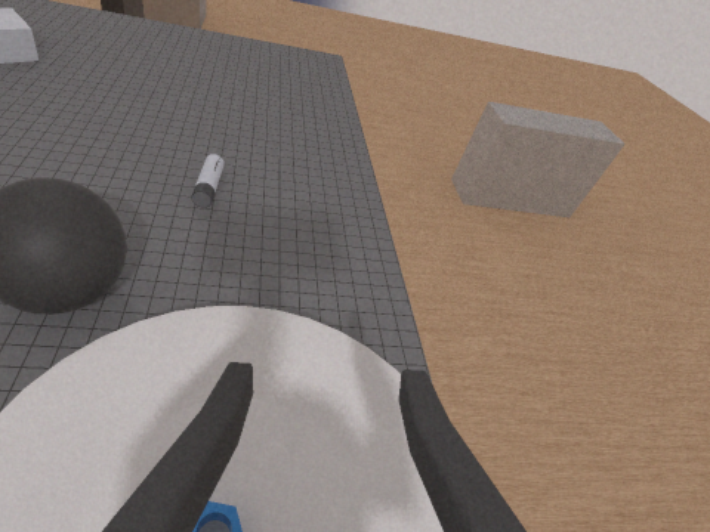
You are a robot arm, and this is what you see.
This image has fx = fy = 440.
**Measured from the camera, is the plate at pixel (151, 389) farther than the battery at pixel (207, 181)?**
no

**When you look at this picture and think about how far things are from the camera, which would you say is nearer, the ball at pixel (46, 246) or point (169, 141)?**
ball at pixel (46, 246)

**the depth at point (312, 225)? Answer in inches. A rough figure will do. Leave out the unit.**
13

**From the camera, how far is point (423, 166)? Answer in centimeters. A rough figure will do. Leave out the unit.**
231

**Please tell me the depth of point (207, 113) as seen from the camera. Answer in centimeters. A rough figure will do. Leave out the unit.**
40

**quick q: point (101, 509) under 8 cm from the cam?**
no

